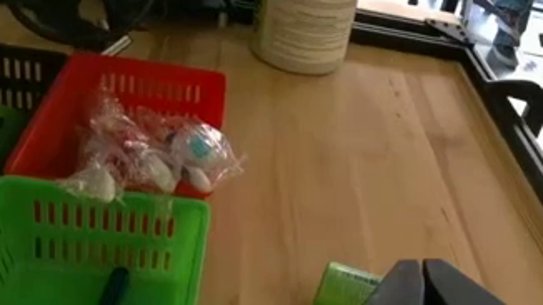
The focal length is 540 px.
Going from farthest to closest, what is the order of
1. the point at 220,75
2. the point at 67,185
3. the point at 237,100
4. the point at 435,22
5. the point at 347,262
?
the point at 435,22 > the point at 237,100 > the point at 220,75 > the point at 347,262 > the point at 67,185

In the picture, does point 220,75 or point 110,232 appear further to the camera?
point 220,75

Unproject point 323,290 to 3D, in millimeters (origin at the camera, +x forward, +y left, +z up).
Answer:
(327, -33, -85)

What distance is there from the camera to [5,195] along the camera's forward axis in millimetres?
312

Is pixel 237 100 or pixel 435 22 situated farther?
pixel 435 22

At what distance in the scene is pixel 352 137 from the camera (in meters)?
0.507

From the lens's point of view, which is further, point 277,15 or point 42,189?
point 277,15

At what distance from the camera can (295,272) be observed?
362 millimetres

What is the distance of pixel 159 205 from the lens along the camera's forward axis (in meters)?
0.312

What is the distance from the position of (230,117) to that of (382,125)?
0.148 meters

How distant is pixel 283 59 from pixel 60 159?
26.9 centimetres

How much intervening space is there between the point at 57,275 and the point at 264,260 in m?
0.121

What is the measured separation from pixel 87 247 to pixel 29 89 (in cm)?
16.8

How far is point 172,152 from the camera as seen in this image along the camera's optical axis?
329 millimetres

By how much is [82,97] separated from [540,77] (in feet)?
9.854

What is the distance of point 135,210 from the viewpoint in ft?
1.034

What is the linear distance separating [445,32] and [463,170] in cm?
30.1

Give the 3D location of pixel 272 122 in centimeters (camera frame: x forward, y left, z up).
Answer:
(50.7, -0.3, 2.7)

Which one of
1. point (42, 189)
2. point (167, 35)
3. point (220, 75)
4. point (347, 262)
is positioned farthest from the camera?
point (167, 35)

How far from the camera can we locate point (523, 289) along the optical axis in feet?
1.225

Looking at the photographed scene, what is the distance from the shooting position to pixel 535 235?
42.6 cm

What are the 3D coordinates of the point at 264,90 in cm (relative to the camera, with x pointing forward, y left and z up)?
(55.2, 0.4, 6.1)

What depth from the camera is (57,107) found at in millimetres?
389
